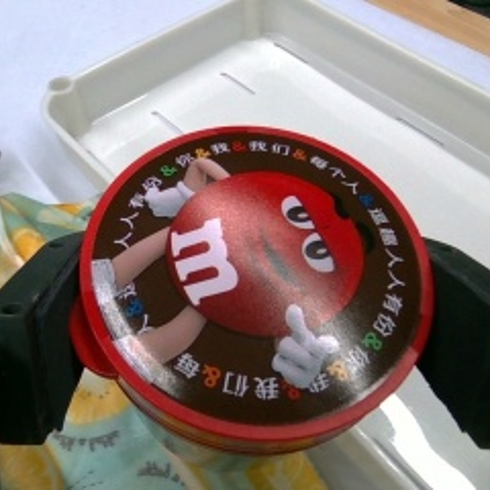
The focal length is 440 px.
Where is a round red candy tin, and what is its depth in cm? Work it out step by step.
Pixel: (256, 311)
Edge pixels: (119, 178), (384, 395)
Size in pixels = √((384 - 119)² + (395 - 178)²) = 343 px
True size ≈ 6.7 cm
Depth = focal length × true size / size in pixels = 440 × 6.7 / 343 = 8.6 cm
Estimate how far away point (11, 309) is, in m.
0.07
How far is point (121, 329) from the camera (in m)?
0.08
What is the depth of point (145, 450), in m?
0.19
